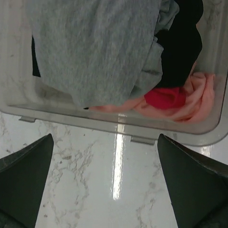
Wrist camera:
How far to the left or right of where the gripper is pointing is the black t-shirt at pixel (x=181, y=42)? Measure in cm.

10.7 centimetres right

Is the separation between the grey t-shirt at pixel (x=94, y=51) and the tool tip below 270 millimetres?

yep

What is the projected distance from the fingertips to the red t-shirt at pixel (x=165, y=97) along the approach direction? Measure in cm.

approx. 11.1 centimetres

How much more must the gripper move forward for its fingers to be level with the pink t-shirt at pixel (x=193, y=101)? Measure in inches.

approx. 4.2 inches

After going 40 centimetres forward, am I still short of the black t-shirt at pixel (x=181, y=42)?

nope

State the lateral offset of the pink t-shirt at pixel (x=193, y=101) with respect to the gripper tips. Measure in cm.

12.9 centimetres right

